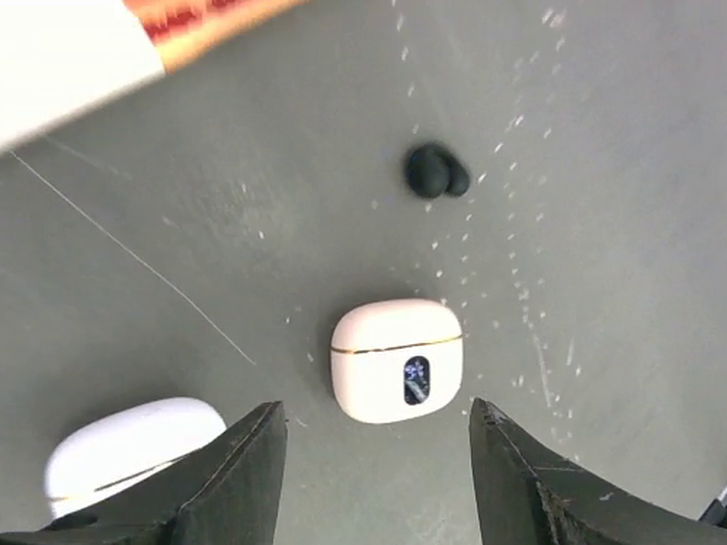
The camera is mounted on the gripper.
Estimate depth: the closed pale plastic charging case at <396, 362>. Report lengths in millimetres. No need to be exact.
203 millimetres

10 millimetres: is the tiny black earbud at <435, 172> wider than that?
yes

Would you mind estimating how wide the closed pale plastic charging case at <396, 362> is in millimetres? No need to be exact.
52 millimetres

